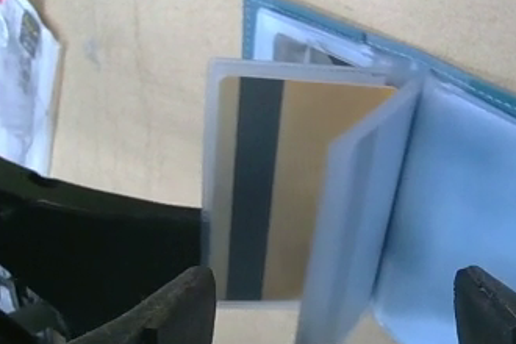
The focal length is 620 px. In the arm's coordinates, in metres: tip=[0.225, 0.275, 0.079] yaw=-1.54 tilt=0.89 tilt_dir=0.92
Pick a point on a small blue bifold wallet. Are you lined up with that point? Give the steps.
Small blue bifold wallet: at (371, 169)
Going straight down, the gripper lands at: (456, 218)
Offset right in the picture: about -0.018 m
Offset up in the picture: about 0.016 m
Picture right, in the arm's axes = (cos(yaw), sin(yaw)) = (cos(-1.54), sin(-1.54)) = (0.031, -1.000)
Picture up, in the arm's axes = (-sin(yaw), cos(yaw)) = (1.000, 0.031)
Move = offset right * picture right + offset up * picture up = -0.018 * (0.031, -1.000) + 0.016 * (1.000, 0.031) = (0.015, 0.018) m
Goal = tip + move = (0.225, 0.275) + (0.015, 0.018) = (0.240, 0.293) m
Distance to move = sqrt(0.015^2 + 0.018^2) = 0.023 m
Lined up (within 0.02 m)? 0.023 >= 0.02, so no
